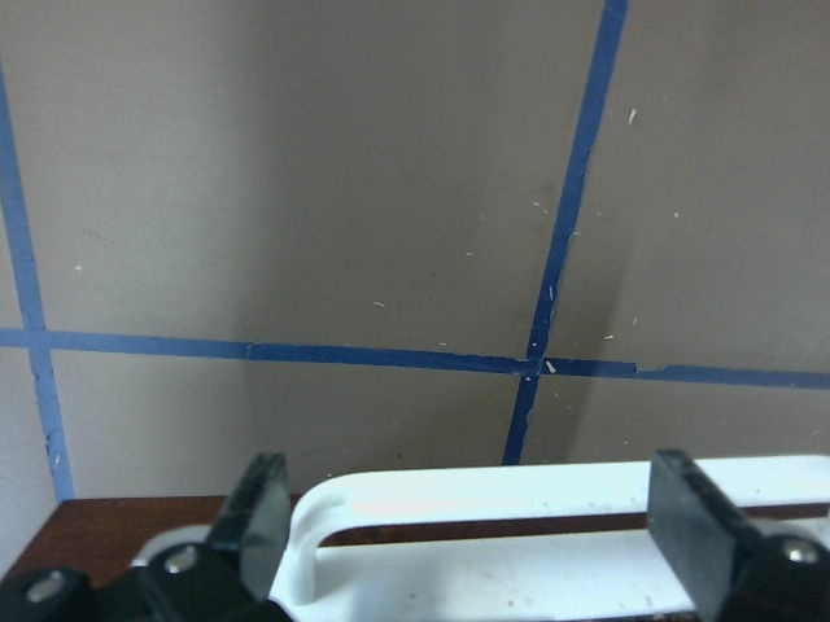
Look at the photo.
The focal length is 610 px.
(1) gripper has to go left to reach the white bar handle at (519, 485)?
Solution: no
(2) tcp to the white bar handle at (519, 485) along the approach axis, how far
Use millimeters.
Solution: Close to 7 mm.
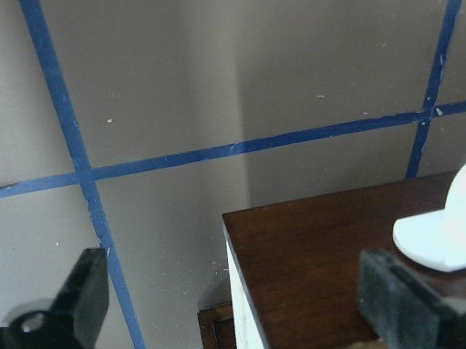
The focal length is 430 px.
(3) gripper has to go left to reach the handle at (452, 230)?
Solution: no
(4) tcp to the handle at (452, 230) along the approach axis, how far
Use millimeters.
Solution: Close to 17 mm.
